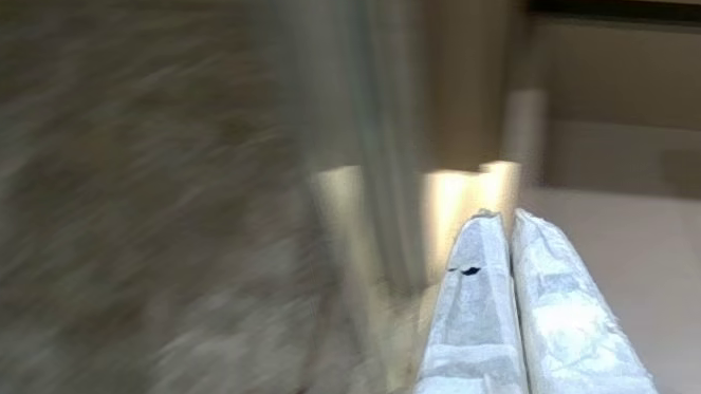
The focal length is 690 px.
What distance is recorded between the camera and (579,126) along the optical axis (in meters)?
0.69

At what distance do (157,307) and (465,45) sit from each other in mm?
518

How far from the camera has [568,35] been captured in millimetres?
609

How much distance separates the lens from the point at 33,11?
133.4 cm

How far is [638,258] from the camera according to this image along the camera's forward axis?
59.3cm

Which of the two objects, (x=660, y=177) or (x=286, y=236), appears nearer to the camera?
(x=660, y=177)

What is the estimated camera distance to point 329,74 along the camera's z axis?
44.2 cm

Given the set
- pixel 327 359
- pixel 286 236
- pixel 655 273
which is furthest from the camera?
pixel 286 236

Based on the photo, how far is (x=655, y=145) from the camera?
2.171 feet

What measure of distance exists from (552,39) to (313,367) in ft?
1.50

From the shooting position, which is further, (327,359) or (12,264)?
(12,264)

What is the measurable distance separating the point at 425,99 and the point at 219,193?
43.1 cm

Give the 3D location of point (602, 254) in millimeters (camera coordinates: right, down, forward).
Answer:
(228, 51, 601)

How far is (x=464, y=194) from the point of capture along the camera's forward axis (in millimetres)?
746

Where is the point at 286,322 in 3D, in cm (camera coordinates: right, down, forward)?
(-7.7, 15.6, 86.0)

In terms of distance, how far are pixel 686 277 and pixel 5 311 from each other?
80.3 centimetres

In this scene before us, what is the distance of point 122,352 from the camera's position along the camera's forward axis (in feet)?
2.81

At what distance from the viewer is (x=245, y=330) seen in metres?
0.86

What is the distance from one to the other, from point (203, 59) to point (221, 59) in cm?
2.9

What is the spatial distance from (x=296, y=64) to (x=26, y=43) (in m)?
1.05

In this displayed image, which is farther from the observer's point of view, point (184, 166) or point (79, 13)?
point (79, 13)

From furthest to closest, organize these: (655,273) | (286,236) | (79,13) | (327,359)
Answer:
1. (79,13)
2. (286,236)
3. (327,359)
4. (655,273)

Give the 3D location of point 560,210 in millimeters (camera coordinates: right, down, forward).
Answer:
(198, 12, 634)
